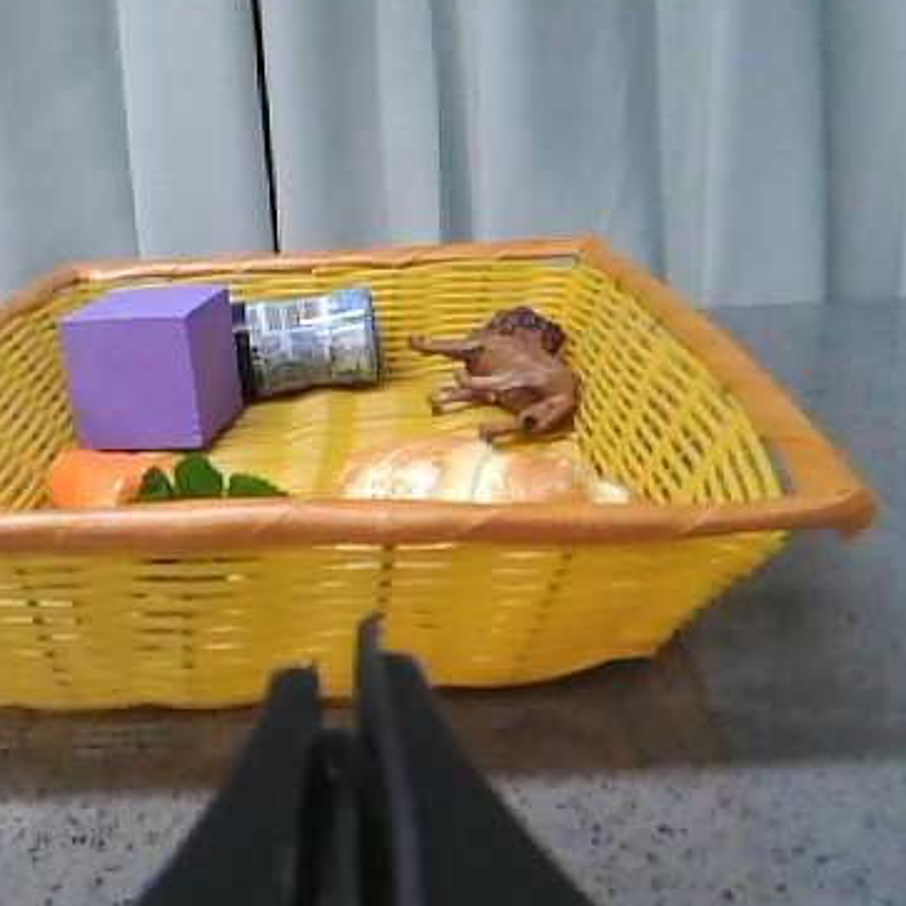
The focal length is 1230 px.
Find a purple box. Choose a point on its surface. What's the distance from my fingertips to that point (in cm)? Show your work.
Where the fingertips would meet: at (355, 757), depth ≈ 11.7 cm
Purple box: at (151, 355), depth ≈ 51.8 cm
Ahead = object depth - fingertip depth = 51.8 - 11.7 = 40.1 cm
Right of the fingertips ≈ -7.6 cm
Down from the fingertips ≈ -5.9 cm
Straight-line distance = √(ahead² + right² + down²) = √(40.1² + (-7.6)² + (-5.9)²) = 41.2 cm
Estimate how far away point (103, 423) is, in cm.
53.4
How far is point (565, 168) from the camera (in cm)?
74.4
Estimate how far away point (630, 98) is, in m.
0.74
